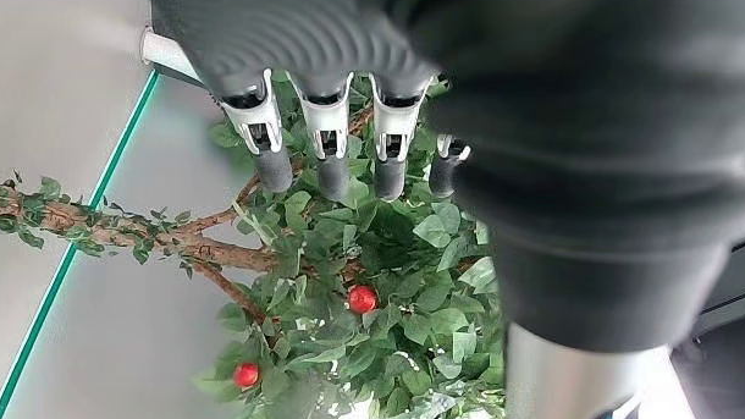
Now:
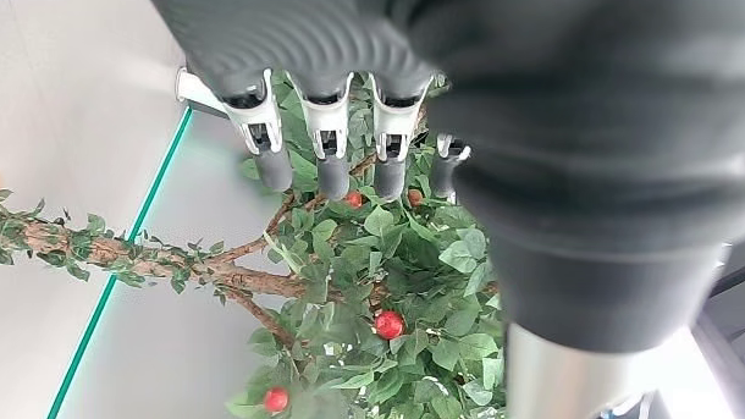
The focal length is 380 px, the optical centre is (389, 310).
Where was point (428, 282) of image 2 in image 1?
[401, 258]
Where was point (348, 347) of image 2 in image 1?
[320, 322]
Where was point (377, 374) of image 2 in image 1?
[349, 348]
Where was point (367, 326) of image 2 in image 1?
[339, 301]
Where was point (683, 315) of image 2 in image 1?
on the gripper
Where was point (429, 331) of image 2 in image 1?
[402, 308]
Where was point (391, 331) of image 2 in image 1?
[364, 306]
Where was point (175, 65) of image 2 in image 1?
[140, 24]
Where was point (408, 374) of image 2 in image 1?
[380, 348]
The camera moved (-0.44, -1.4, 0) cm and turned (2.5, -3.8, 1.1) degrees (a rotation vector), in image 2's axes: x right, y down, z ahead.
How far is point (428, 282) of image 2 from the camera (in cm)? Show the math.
Match in image 1: (401, 258)
Lens distortion: small
With the camera's turn undone = (401, 258) rotated by (-2.5, 3.8, -1.1) degrees = (425, 274)
Parallax in y = 274 − 282 = -8 px, too small to triangulate
Estimated depth ≈ 67.8 cm
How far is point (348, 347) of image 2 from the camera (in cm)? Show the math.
Match in image 1: (320, 322)
Lens distortion: small
With the camera's turn undone = (320, 322) rotated by (-2.5, 3.8, -1.1) degrees = (346, 340)
Parallax in y = 340 − 347 = -7 px, too small to triangulate
Estimated depth ≈ 68.2 cm
